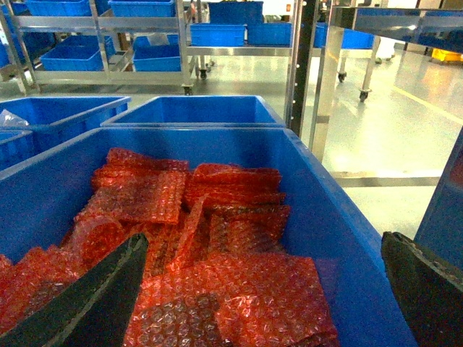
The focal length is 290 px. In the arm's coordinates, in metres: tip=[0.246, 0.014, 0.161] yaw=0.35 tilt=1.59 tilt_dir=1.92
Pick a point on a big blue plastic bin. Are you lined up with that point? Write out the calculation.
Big blue plastic bin: at (331, 217)
Spot straight below the gripper: below the image
Gap right in the image ≈ 0.071 m
Gap up in the image ≈ 0.128 m
Image right, in the arm's axes = (cos(yaw), sin(yaw)) = (cos(0.35), sin(0.35)) = (0.939, 0.343)
Image up, in the arm's axes = (-sin(yaw), cos(yaw)) = (-0.343, 0.939)
Move = gap right * image right + gap up * image up = 0.071 * (0.939, 0.343) + 0.128 * (-0.343, 0.939) = (0.023, 0.145) m
New position = tip + move = (0.246, 0.014) + (0.023, 0.145) = (0.269, 0.159) m
Distance to move = sqrt(0.023^2 + 0.145^2) = 0.147 m
Lined up (within 0.02 m)? 0.147 >= 0.02, so no
